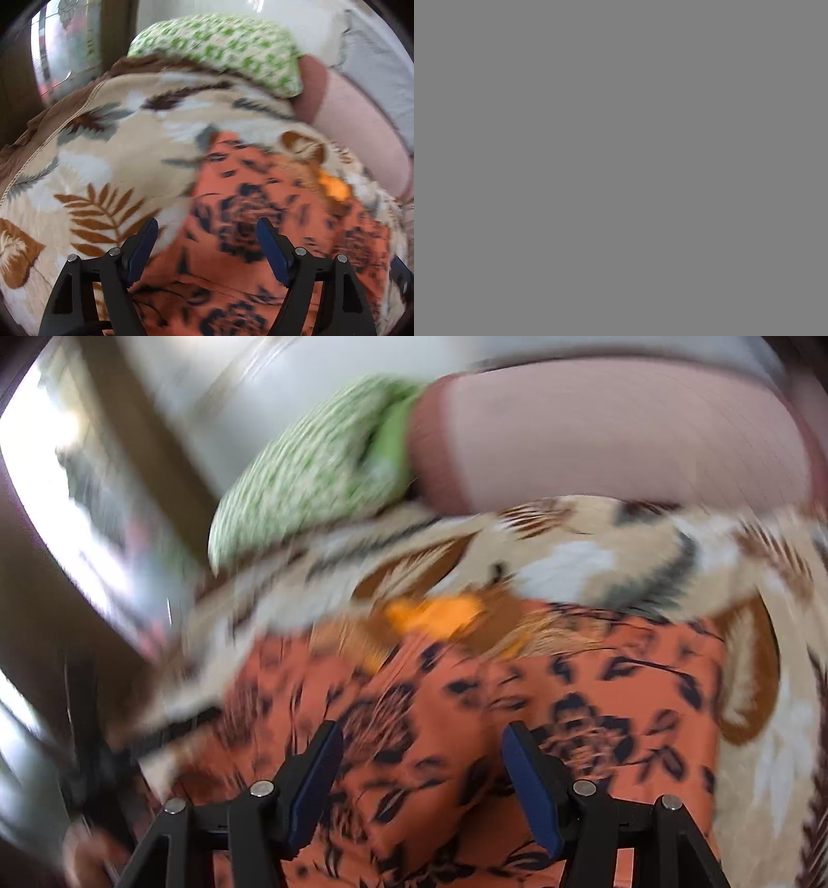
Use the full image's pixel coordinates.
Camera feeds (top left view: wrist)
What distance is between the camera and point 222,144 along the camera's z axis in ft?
0.611

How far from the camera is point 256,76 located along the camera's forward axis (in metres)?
0.297

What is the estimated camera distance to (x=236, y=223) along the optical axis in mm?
132

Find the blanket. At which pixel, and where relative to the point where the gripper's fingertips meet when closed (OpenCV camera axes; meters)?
[103,160], offset (-0.134, -0.057, 0.045)

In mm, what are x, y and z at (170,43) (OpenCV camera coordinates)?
(-91, -343, 292)

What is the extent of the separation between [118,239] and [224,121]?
0.233 m

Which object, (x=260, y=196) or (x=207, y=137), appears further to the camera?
(x=207, y=137)

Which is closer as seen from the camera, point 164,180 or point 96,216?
point 96,216

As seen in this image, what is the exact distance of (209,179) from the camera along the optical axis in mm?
152

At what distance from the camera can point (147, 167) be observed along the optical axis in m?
0.181

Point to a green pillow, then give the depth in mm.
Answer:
(220, 52), 285 mm

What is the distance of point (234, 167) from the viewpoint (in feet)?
0.558

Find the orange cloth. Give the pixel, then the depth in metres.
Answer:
[241,226], 0.132 metres

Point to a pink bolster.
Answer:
[357,134]

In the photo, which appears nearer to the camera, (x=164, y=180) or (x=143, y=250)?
(x=143, y=250)

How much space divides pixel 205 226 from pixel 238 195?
0.045 meters

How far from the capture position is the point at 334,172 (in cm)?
25.9

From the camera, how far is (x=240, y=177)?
164 mm

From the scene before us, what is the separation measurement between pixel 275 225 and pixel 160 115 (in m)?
0.233

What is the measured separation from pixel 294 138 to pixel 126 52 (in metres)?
0.936

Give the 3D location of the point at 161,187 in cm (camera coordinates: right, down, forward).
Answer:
(-4.9, 1.0, 16.9)
